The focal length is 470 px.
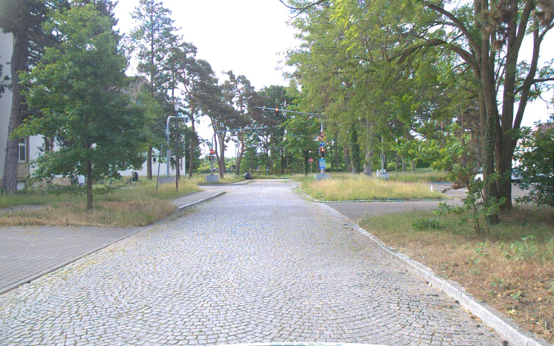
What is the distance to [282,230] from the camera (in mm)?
12038

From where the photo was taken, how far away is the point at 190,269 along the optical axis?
7454 mm

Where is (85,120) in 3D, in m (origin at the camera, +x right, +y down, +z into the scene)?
(-7.22, -1.72, 17.14)

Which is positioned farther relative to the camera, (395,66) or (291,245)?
(395,66)

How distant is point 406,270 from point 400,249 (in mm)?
1174

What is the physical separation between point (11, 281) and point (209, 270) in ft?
10.2

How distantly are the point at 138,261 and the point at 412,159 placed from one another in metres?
5.85

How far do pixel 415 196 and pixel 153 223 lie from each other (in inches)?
574

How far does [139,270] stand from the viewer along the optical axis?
24.8ft

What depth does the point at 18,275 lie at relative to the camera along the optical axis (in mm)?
7650

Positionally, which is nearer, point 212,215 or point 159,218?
point 159,218

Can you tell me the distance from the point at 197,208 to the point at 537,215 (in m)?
13.2

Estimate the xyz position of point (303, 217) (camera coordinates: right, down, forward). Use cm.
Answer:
(73, 151, 1561)

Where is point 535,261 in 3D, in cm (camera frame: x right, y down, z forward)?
(331, 114, 609)

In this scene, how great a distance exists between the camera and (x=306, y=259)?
26.5 feet

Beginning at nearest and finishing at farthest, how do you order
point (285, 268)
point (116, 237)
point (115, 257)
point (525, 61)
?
point (285, 268), point (115, 257), point (116, 237), point (525, 61)

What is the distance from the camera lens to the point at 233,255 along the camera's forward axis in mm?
8463

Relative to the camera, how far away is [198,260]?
26.8ft

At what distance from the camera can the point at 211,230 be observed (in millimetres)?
12292

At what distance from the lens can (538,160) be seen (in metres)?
11.4

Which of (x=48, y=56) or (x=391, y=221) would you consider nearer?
(x=391, y=221)

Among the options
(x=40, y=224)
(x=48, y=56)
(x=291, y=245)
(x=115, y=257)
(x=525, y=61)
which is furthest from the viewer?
(x=48, y=56)

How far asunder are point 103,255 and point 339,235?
5.43 metres
